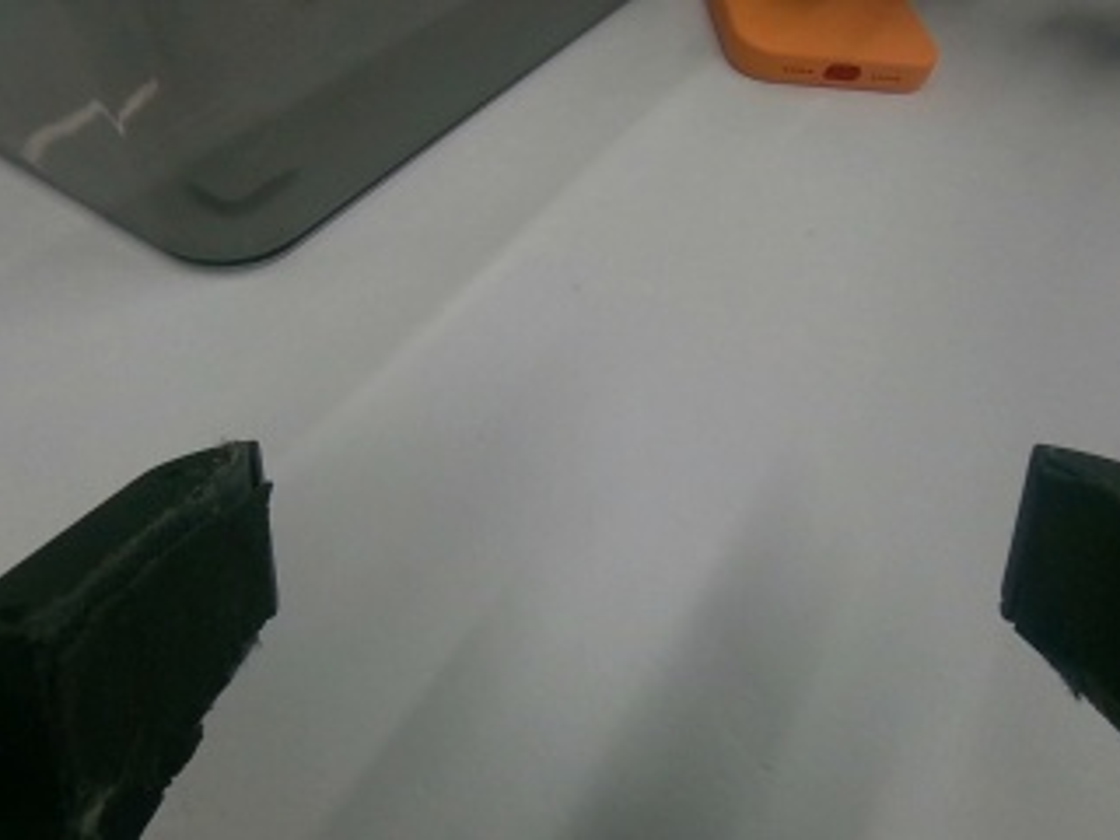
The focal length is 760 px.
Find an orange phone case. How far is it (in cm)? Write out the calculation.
Position in the image: (799, 43)
Opposite edges: (722, 45), (932, 45)
Size in the image = 932 − 722 = 210 px
Physical size ≈ 7.7 cm
Depth = focal length × physical size ÷ size in the image = 760 × 7.7 ÷ 210 = 27.9 cm
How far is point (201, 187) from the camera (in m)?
0.19
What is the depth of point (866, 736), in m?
0.14
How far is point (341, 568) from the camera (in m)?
0.14
